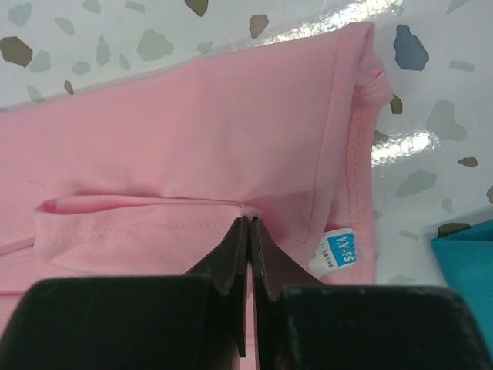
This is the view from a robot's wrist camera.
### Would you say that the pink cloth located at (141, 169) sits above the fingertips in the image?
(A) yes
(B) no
A

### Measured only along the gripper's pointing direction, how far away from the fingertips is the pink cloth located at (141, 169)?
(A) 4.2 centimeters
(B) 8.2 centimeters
A

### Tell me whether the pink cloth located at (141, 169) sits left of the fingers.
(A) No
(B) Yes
B

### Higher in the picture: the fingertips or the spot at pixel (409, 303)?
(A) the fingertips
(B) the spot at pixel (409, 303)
A

